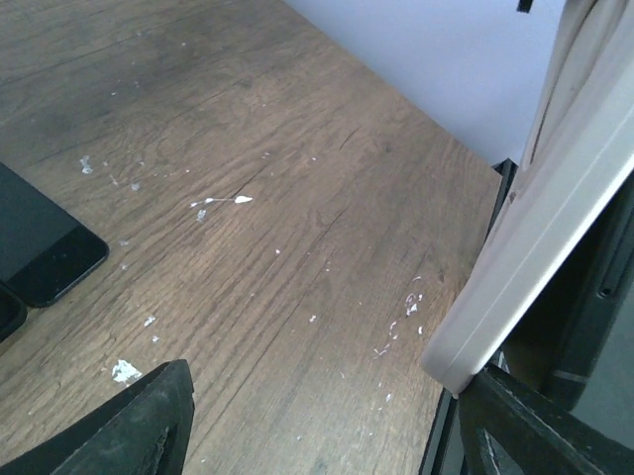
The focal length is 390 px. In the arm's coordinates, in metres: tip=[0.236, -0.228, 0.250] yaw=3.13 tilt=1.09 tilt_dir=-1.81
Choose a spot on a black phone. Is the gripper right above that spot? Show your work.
Black phone: pixel (50, 251)
Where the gripper would land: (187, 464)
Error right in the image ~ -0.134 m
Error up in the image ~ 0.140 m
Image right, in the arm's axes = (cos(yaw), sin(yaw)) = (cos(3.13), sin(3.13)) = (-1.000, 0.012)
Image up, in the arm's axes = (-sin(yaw), cos(yaw)) = (-0.012, -1.000)
Move = error right * image right + error up * image up = -0.134 * (-1.000, 0.012) + 0.140 * (-0.012, -1.000) = (0.132, -0.142) m
Target = tip + move = (0.236, -0.228) + (0.132, -0.142) = (0.368, -0.370) m
Distance to move = sqrt(0.132**2 + (-0.142)**2) = 0.194 m
Lined up (within 0.02 m)? 0.194 >= 0.02, so no
